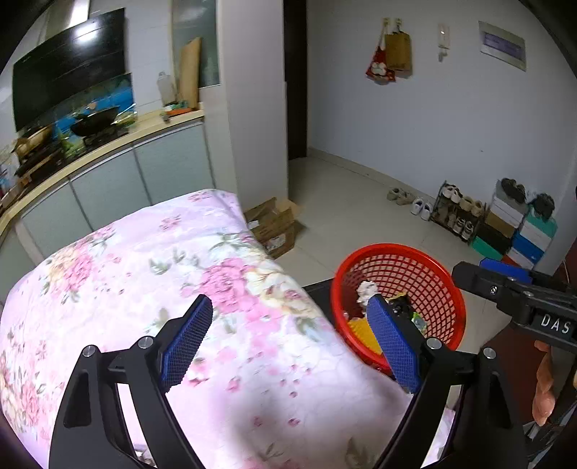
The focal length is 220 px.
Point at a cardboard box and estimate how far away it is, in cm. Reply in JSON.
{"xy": [271, 223], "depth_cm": 108.1}
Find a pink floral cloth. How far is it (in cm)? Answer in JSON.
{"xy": [273, 391], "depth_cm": 16.7}
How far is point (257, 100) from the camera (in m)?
0.830
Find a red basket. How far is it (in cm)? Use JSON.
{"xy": [397, 267], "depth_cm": 34.7}
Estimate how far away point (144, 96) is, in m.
1.022
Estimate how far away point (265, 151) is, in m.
1.018
